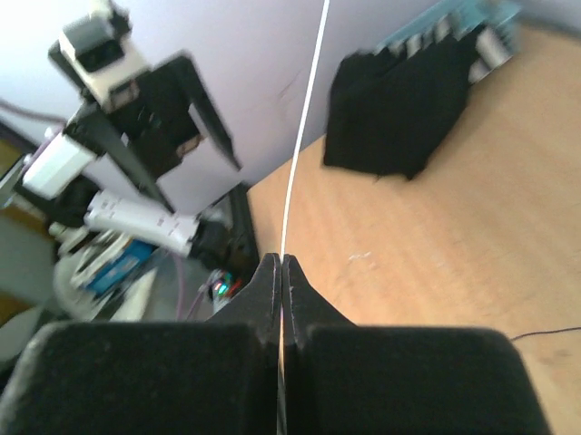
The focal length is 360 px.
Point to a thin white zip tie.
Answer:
(304,118)

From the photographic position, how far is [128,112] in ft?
1.202

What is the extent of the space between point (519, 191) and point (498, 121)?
0.522 ft

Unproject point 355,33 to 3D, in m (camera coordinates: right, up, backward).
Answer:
(0.145, 0.431, -0.817)

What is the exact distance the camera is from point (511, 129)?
1.925ft

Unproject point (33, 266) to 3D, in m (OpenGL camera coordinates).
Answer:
(-1.443, -0.264, -1.963)

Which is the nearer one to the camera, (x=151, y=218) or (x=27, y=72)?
(x=151, y=218)

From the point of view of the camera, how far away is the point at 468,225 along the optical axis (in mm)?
536

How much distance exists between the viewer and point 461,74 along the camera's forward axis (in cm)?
63.1

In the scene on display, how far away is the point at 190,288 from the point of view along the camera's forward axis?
0.874 meters

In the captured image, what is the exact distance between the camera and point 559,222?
462 millimetres

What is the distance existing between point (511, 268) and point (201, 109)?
432 mm

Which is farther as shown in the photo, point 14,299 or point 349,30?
point 14,299

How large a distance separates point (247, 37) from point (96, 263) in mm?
756

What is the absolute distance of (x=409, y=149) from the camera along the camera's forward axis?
64.5 centimetres

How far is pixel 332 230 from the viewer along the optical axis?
2.296ft

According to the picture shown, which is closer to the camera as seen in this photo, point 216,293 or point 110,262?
point 216,293

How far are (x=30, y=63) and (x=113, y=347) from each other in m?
0.936
